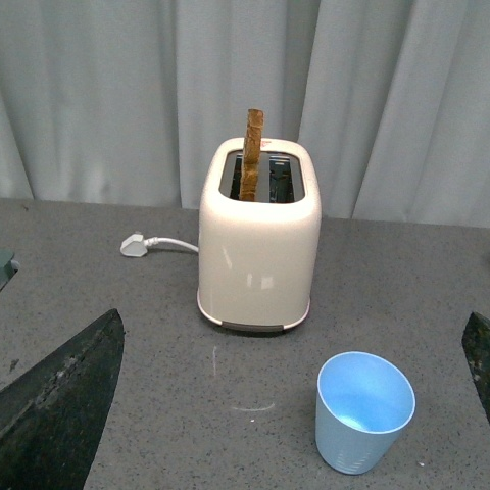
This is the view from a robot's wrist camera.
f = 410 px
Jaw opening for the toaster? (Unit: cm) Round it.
12 cm
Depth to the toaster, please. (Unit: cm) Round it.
41 cm
